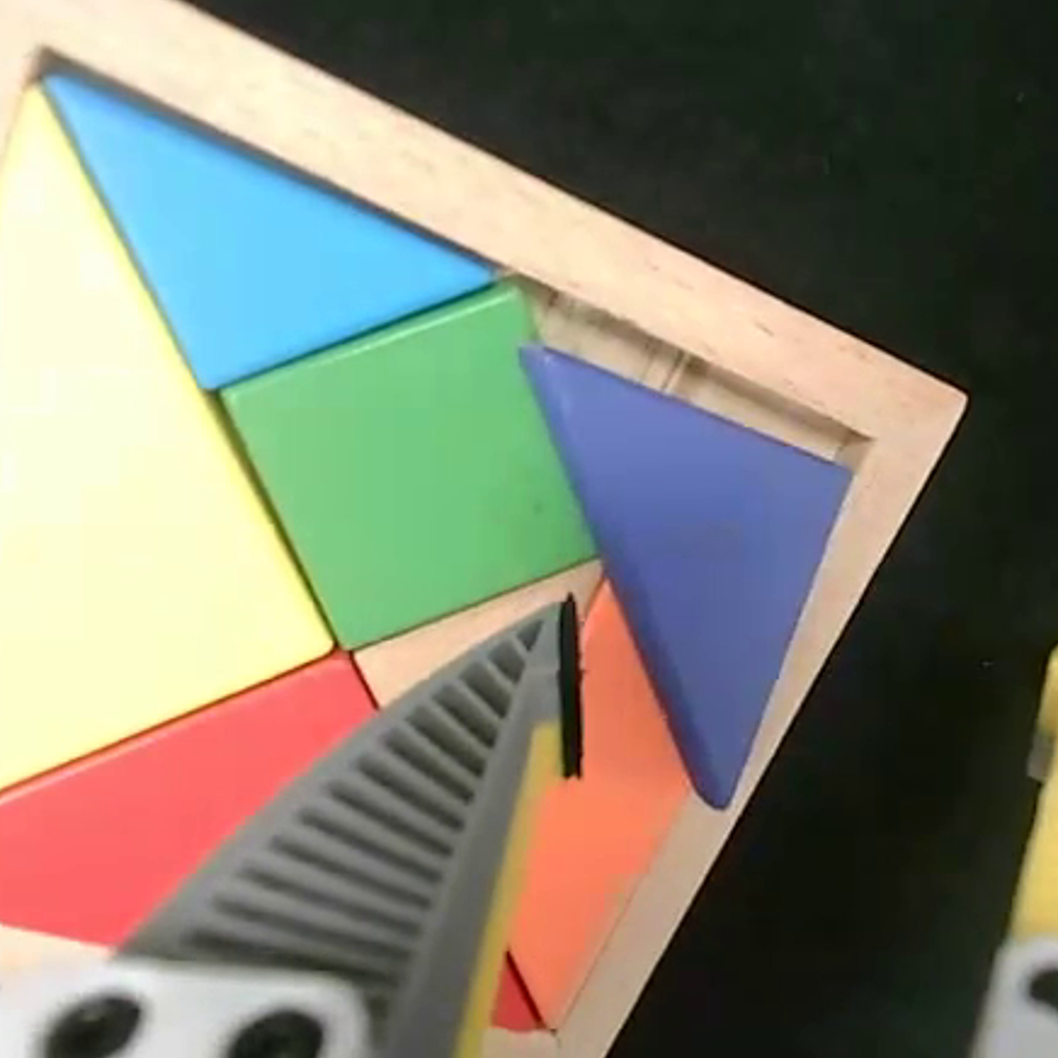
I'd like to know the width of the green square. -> I'd estimate 1.3 inches.
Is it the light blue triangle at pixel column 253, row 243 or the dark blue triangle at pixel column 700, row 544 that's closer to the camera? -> That's the light blue triangle.
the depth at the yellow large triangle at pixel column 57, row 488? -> Close to 4.8 inches.
